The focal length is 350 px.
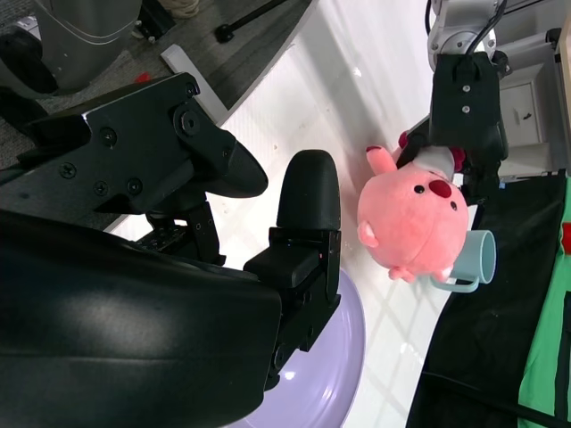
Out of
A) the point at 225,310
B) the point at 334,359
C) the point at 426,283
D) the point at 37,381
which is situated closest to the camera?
the point at 37,381

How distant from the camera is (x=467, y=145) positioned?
0.969ft

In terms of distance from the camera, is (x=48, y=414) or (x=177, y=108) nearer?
(x=48, y=414)

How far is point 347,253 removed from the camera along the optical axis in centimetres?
44.5

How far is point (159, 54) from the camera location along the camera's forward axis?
3.442ft

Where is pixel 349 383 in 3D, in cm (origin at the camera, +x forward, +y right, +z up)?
(42.3, 7.4, -20.2)

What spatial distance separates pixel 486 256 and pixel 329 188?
508 mm

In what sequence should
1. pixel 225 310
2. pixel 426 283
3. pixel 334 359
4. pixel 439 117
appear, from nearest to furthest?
1. pixel 225 310
2. pixel 439 117
3. pixel 334 359
4. pixel 426 283

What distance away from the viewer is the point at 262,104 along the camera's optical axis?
0.350 m

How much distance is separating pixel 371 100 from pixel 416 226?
0.742ft

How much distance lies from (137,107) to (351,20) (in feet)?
1.480

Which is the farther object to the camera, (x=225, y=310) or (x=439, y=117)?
(x=439, y=117)

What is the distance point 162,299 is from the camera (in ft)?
0.208

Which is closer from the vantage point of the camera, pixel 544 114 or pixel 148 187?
pixel 148 187

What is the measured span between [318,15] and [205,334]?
427mm

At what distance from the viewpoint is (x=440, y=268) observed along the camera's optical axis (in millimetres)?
351

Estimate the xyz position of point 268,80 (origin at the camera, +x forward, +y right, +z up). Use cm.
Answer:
(35.6, -1.9, 13.8)

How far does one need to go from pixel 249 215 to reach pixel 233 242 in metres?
0.031

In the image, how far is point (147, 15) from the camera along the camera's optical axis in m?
0.938

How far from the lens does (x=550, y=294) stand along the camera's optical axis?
3.052 feet

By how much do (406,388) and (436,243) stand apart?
334mm

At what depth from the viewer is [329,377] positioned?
0.412m

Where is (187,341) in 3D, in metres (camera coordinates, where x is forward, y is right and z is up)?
(0.066, -0.019, -0.024)
